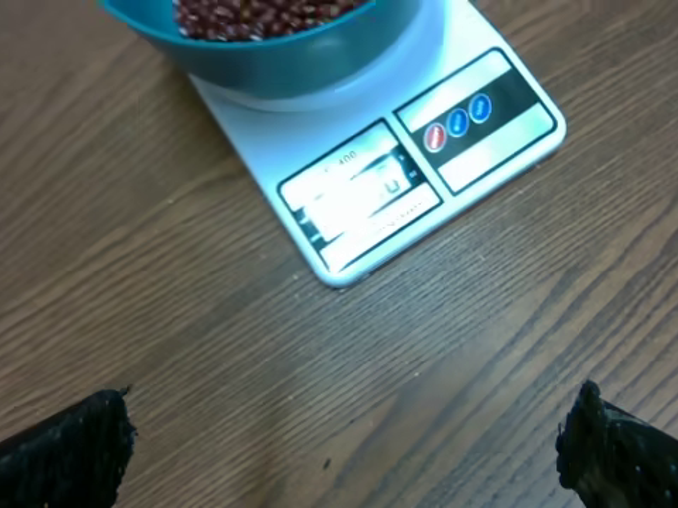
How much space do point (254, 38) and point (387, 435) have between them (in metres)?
0.201

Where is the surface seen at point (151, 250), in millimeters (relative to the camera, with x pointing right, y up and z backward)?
(-106, 2, -263)

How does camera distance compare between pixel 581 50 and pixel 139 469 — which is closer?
pixel 139 469

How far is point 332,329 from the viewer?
238 millimetres

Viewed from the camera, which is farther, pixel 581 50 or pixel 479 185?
pixel 581 50

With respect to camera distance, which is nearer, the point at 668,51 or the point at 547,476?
the point at 547,476

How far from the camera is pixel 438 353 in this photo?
9.00 inches

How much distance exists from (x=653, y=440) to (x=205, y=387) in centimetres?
21.0

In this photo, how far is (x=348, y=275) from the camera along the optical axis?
230mm

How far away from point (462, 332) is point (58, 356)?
0.717 ft

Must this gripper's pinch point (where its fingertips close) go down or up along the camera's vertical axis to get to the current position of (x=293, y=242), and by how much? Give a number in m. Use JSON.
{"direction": "up", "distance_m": 0.041}

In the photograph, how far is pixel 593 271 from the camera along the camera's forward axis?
22.8cm

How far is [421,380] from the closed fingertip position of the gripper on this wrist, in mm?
140

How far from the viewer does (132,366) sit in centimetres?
24.8

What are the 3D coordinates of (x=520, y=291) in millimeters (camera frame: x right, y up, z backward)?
(93, -19, -230)

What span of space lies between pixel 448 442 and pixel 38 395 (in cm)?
21.8

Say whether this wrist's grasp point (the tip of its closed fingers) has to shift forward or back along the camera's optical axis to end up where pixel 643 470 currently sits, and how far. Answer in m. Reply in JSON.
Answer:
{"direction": "back", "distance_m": 0.023}

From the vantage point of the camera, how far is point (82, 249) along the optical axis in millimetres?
269

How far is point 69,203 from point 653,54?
350mm

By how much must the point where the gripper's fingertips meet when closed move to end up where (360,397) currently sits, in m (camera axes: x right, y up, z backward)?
(0.009, -0.038, -0.133)

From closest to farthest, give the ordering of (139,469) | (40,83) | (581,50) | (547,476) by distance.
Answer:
(547,476) → (139,469) → (581,50) → (40,83)

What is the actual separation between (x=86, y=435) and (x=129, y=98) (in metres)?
0.260

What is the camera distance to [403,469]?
21.8cm

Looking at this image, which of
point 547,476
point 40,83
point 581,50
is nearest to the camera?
point 547,476

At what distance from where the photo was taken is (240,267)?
0.253m

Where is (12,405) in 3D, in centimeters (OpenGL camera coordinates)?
(-17.7, -8.2, -25.2)

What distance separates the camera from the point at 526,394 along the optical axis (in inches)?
8.60
